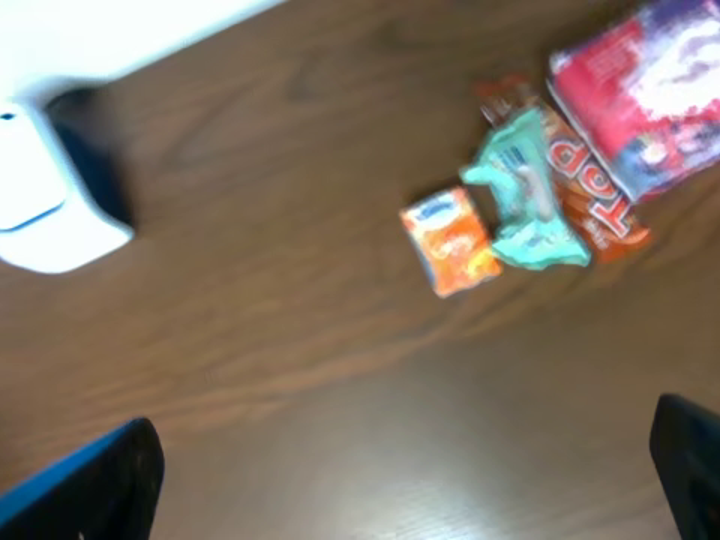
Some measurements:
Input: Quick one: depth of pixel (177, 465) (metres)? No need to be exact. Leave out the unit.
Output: 0.43
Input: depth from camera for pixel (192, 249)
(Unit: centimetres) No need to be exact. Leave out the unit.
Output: 45
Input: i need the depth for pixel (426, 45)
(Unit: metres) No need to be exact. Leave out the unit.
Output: 0.43
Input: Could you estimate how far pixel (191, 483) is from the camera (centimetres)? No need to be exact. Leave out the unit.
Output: 43
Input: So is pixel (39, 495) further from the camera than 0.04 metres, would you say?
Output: Yes
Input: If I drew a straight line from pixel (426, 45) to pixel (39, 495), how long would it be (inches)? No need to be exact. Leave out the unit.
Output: 17
